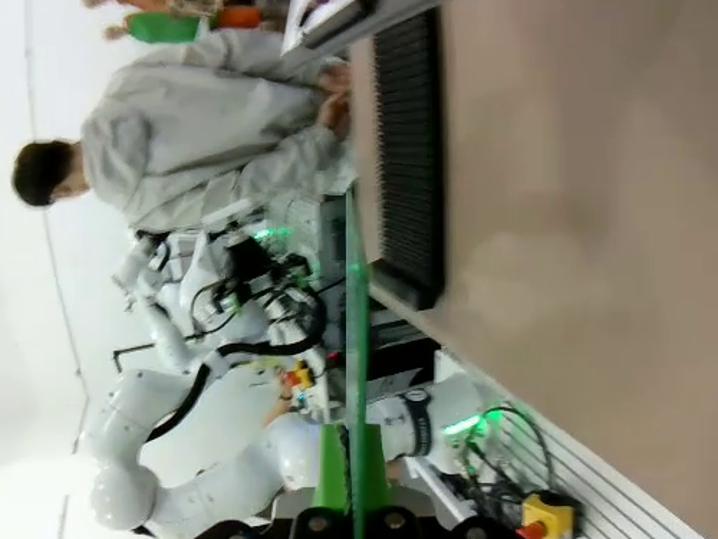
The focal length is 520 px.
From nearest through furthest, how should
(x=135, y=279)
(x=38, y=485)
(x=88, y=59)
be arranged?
(x=135, y=279), (x=38, y=485), (x=88, y=59)

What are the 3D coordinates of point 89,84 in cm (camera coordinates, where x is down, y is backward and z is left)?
(-175.5, -410.9, 244.0)

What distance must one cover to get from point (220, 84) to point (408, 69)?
749mm

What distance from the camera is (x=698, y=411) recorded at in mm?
341

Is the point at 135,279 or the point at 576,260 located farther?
the point at 135,279

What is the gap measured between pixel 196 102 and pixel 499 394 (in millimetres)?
1011

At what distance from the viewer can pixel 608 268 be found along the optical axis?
431 millimetres

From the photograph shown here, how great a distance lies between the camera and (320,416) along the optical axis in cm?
215.6

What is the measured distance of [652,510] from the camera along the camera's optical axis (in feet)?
1.806

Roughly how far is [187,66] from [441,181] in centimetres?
93.7

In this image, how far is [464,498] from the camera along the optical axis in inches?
39.90

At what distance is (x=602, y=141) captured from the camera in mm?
413

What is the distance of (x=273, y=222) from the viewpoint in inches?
102.36

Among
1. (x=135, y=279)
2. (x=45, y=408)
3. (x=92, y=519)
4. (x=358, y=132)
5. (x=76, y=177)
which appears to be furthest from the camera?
(x=45, y=408)

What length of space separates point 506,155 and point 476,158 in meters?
0.060

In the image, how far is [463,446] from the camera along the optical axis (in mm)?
902

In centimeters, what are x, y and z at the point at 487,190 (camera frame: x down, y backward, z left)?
(-9.5, -59.7, -15.2)

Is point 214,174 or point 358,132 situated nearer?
point 358,132

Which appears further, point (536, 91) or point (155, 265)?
point (155, 265)

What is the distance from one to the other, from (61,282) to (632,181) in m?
5.050

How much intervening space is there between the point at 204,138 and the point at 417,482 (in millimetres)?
996

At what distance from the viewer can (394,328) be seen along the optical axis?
2.402m

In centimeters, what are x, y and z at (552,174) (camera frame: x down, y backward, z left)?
(-9.6, -48.5, -19.2)
